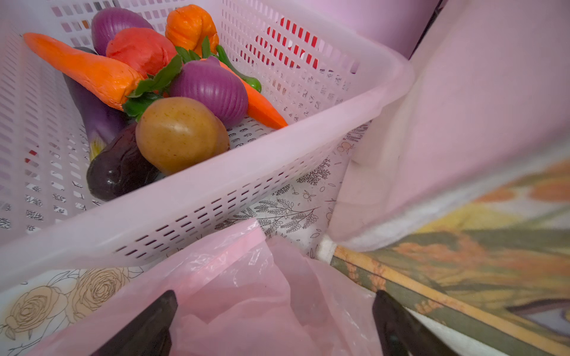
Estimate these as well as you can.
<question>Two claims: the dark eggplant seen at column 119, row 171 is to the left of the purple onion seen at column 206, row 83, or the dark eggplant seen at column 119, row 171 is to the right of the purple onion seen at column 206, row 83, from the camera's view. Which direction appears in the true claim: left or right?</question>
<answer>left</answer>
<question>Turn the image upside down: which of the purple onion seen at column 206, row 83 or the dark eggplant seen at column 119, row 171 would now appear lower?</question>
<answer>the purple onion</answer>
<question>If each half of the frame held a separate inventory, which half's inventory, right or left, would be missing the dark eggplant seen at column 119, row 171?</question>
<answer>right</answer>
